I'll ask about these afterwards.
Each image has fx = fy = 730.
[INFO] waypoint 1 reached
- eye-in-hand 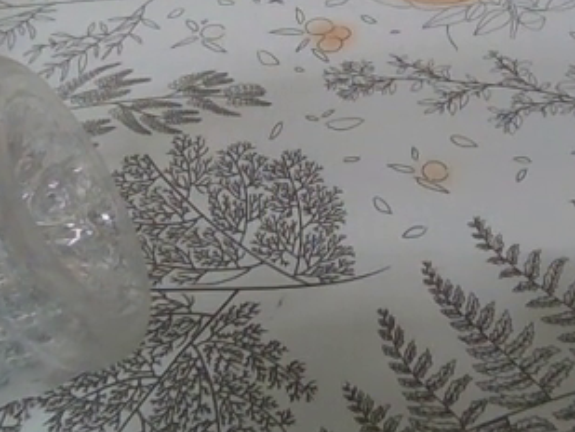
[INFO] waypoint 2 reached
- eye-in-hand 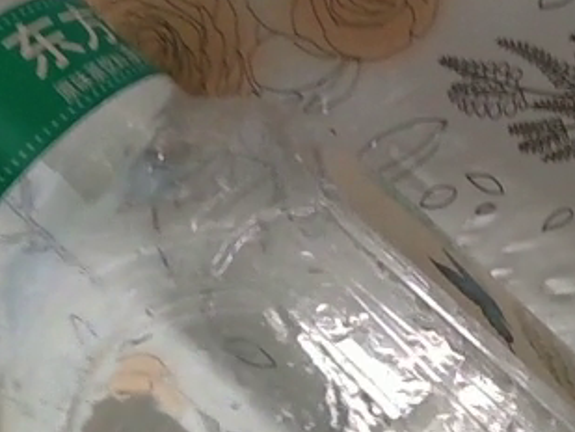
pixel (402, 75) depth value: 12.7 cm
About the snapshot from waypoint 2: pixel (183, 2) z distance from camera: 13.1 cm
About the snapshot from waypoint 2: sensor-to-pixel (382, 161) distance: 13.1 cm
